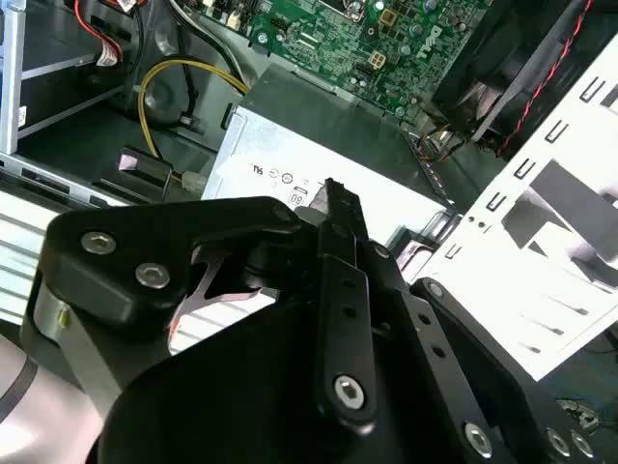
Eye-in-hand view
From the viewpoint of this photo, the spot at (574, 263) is forty-two centimetres away.
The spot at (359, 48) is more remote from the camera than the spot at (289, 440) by twenty-five centimetres.
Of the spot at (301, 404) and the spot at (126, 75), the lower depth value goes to the spot at (301, 404).
